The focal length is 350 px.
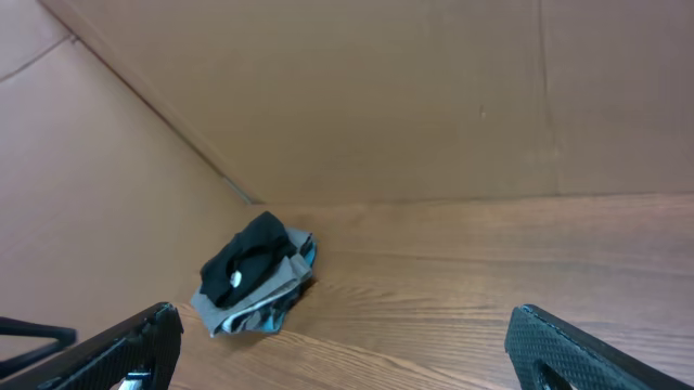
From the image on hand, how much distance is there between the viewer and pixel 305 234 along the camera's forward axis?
840mm

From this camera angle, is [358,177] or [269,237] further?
[358,177]

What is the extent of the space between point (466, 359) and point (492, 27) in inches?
19.57

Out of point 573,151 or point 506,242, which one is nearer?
point 573,151

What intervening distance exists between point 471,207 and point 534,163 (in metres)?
0.160

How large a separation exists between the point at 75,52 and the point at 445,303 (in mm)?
1009

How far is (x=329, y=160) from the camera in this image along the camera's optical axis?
863 mm

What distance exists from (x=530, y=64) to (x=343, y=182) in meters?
0.502

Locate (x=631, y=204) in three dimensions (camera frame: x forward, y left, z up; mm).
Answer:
(601, -497, -18)

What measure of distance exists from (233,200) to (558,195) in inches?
36.90

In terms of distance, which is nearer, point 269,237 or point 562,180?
point 562,180

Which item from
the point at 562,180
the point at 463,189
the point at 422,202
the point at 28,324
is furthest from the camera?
the point at 422,202

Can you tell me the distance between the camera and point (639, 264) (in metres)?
0.527

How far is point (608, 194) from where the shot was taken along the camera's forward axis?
2.077ft

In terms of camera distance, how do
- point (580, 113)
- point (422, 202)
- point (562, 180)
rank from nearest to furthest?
1. point (580, 113)
2. point (562, 180)
3. point (422, 202)

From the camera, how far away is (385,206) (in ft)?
2.912

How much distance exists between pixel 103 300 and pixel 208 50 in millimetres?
674

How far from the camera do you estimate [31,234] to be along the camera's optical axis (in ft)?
2.541

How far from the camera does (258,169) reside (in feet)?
3.315

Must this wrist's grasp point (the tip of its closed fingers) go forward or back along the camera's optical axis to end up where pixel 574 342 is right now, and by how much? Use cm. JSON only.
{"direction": "back", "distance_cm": 2.4}

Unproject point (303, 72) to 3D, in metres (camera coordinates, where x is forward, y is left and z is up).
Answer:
(0.690, 0.080, 0.239)

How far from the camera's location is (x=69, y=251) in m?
0.830

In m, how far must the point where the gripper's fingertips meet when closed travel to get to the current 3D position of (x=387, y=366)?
0.559

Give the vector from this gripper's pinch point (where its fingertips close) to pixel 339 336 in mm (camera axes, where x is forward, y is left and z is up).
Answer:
(577, 7, -238)

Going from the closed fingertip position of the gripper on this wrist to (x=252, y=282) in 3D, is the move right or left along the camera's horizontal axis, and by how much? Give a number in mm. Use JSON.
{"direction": "left", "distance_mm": 188}

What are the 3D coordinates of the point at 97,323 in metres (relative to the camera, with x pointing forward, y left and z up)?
(0.870, 0.616, -0.324)

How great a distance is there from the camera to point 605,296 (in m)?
0.517
